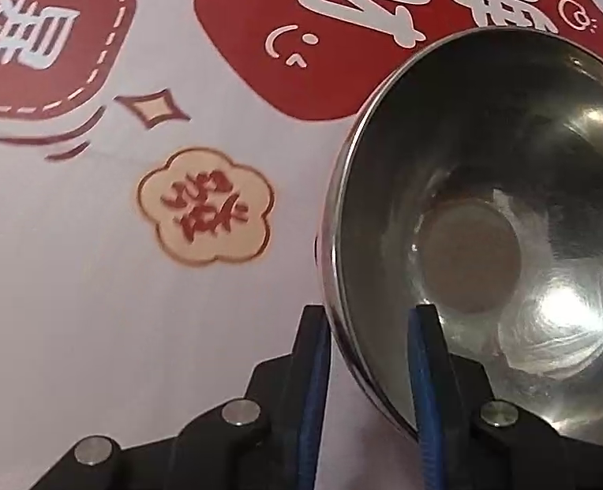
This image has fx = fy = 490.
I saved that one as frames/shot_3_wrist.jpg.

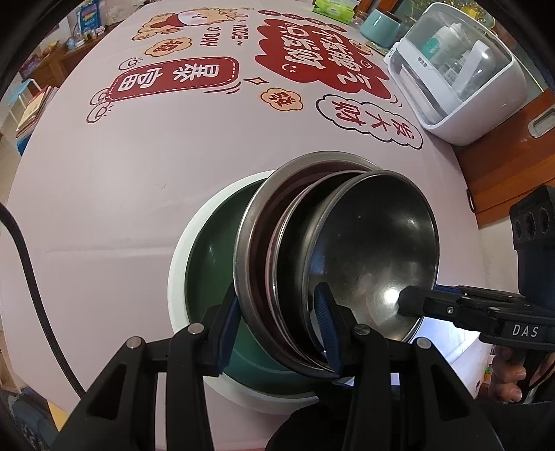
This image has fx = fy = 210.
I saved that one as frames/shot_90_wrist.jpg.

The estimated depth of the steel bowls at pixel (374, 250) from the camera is 13.8 cm.
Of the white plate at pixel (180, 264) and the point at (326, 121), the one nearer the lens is the white plate at pixel (180, 264).
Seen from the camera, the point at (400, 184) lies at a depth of 11.2 cm.
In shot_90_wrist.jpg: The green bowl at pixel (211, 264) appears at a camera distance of 15.3 cm.
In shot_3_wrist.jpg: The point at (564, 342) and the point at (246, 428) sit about 11.5 cm from each other.
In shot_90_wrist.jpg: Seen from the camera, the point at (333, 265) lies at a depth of 13.2 cm.
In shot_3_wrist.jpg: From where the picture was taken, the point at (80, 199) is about 18.7 cm away.
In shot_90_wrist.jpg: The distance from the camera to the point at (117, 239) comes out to 16.4 cm.
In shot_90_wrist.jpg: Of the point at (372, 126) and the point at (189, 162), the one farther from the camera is the point at (372, 126).
